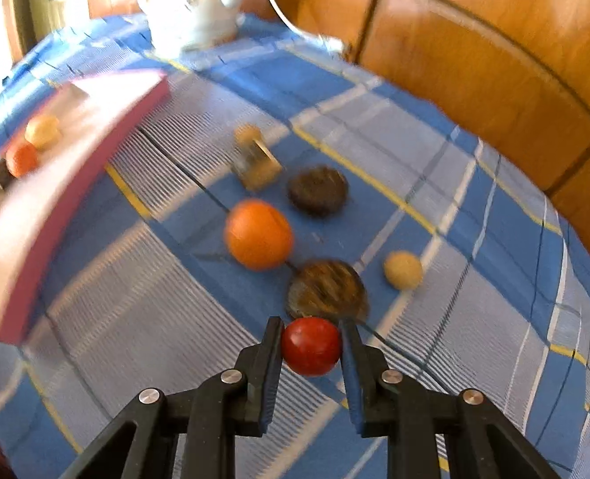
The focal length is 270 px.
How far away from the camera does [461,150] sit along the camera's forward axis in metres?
0.289

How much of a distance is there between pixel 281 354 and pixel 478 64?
42.7cm

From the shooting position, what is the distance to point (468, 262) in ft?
0.683

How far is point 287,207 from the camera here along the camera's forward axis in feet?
0.692

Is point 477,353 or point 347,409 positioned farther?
point 477,353

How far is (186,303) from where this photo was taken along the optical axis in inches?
6.39

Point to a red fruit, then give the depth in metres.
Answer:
(312,351), 0.099 metres

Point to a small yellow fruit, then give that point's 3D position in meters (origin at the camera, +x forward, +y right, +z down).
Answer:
(402, 270), at (0.182, 0.076, 0.022)

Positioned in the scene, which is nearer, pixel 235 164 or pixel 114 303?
pixel 114 303

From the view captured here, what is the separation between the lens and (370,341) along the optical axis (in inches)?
6.59

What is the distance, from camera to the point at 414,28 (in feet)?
0.933

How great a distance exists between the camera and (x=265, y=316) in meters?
0.167

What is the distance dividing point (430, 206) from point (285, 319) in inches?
6.67

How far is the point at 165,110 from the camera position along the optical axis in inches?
9.87

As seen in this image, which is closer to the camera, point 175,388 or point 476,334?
point 175,388

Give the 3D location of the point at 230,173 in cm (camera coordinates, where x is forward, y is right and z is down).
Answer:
(21.9, -5.4, -5.5)

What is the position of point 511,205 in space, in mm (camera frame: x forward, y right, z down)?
(259, 267, -46)

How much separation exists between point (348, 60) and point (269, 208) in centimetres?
38.0

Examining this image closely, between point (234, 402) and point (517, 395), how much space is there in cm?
24.4
